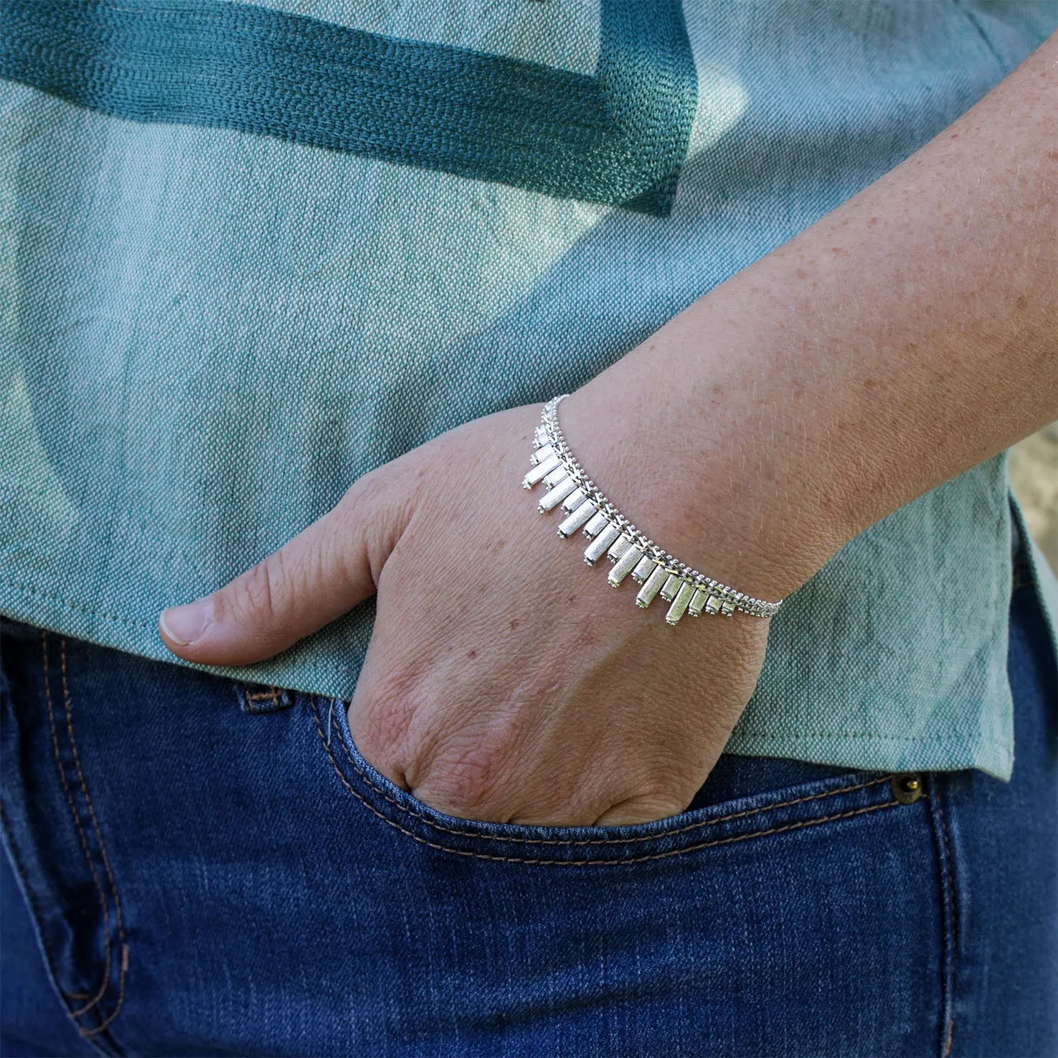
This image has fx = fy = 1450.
The Euclidean distance from the silver bracelet near (623, 536) to the jean pocket near (630, 843) measures 6.7 cm.
